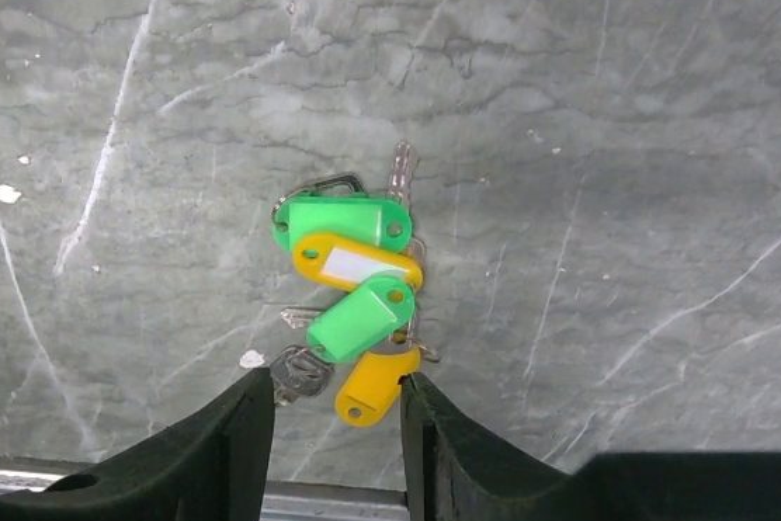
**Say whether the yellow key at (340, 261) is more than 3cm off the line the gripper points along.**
Nope.

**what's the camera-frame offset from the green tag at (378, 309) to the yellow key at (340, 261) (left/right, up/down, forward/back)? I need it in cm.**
left 1.4 / up 1.7 / back 0.9

